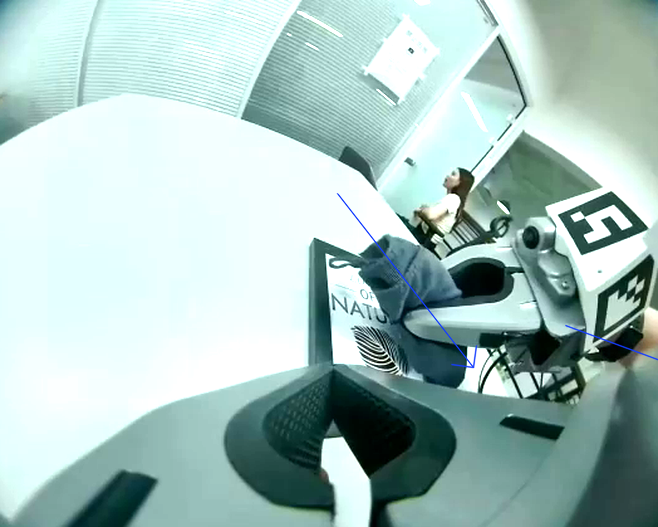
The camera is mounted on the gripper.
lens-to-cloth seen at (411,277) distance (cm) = 12.3
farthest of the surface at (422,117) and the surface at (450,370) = surface at (422,117)
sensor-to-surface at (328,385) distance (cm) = 9.0
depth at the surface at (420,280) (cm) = 12.6
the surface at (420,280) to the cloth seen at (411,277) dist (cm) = 0.9
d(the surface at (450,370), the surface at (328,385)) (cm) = 10.9
